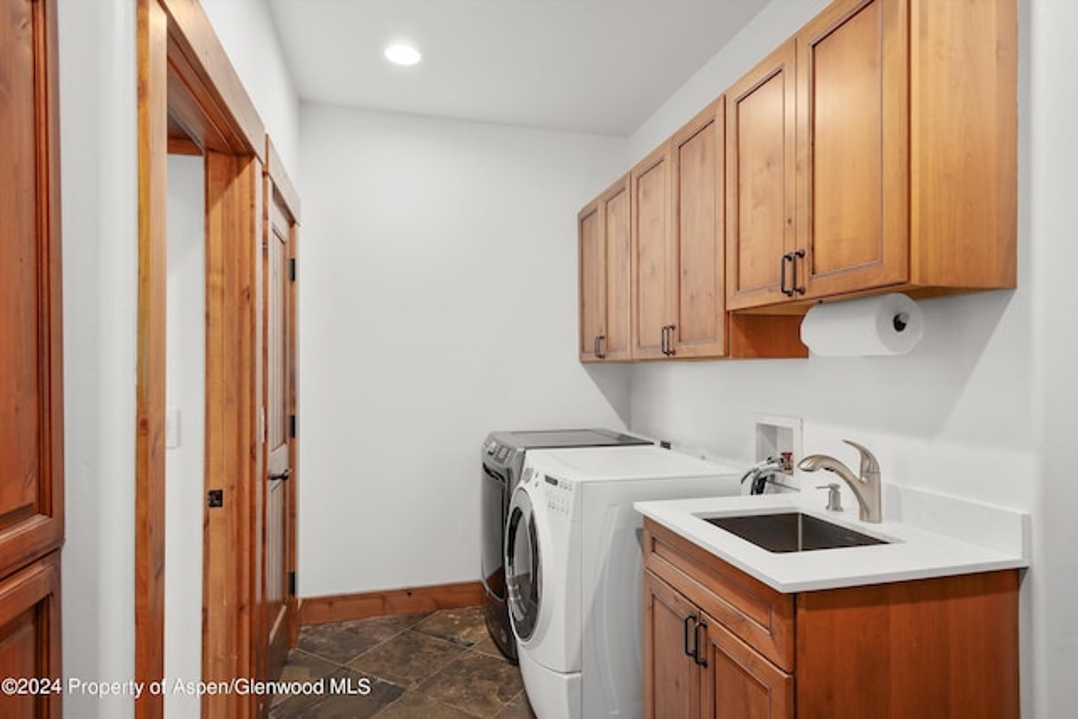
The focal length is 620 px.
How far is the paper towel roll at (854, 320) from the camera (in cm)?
153.1
